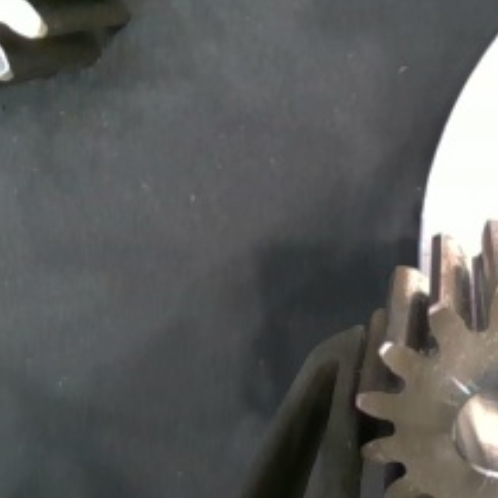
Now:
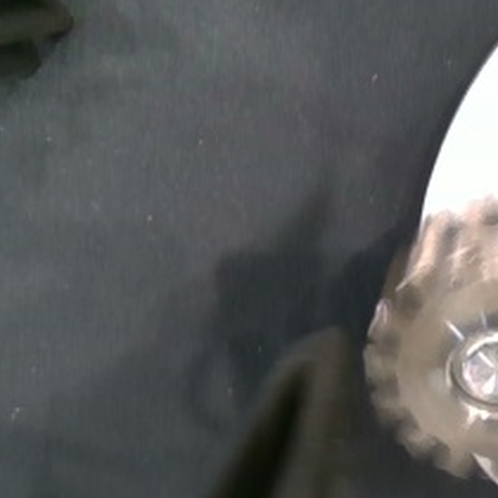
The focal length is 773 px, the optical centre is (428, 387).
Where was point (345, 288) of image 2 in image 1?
[368, 266]
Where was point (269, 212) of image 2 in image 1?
[300, 192]
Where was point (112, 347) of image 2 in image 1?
[153, 317]
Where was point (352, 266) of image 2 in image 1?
[375, 245]
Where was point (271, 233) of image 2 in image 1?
[301, 212]
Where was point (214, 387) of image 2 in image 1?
[245, 357]
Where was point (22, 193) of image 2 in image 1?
[78, 173]
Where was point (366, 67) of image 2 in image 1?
[390, 61]
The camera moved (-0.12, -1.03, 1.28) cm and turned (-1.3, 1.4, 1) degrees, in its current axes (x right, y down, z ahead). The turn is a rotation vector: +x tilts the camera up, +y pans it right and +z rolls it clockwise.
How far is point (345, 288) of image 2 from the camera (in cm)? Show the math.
Same point in image 1: (368, 266)
Lens distortion: small
With the camera's turn undone = (368, 266) rotated by (1.3, -1.4, -1) degrees = (346, 249)
Shift in y = 249 - 288 = -39 px
Pixels from centre = 249 - 387 = -138 px
Depth = (focal length * move down - pixels from centre * move ahead) / shift = (773 * (-1.03) - (-138) * 1.28) / (-39) = (-796.19 - (-176.64)) / (-39) = -619.55 / (-39) = 15.9 cm
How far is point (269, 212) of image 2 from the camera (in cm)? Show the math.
Same point in image 1: (300, 192)
Lens distortion: small
With the camera's turn undone = (300, 192) rotated by (1.3, -1.4, -1) degrees = (276, 175)
Shift in y = 175 - 212 = -37 px
Pixels from centre = 175 - 387 = -212 px
Depth = (focal length * move down - pixels from centre * move ahead) / shift = (773 * (-1.03) - (-212) * 1.28) / (-37) = (-796.19 - (-271.36)) / (-37) = -524.83 / (-37) = 14.2 cm
